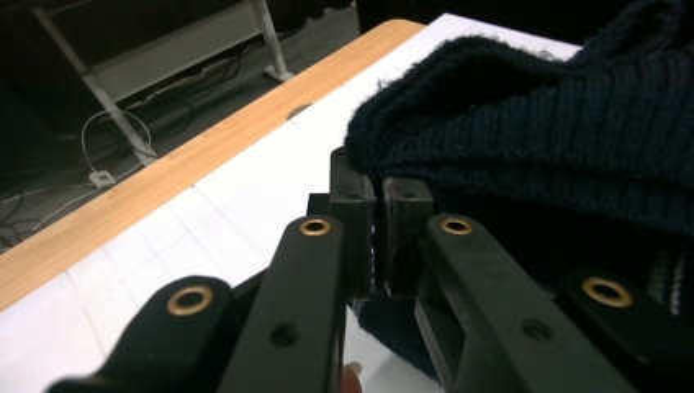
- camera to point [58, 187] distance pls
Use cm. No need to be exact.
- 142 centimeters.
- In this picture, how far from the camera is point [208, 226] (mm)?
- It's roughly 301 millimeters from the lens.
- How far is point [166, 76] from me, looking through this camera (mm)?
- Around 1452 millimeters.
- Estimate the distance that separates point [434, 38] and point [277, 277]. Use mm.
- Approximately 463 millimeters.
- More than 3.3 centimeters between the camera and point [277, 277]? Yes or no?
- yes
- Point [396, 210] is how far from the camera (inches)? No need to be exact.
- Depth: 3 inches.
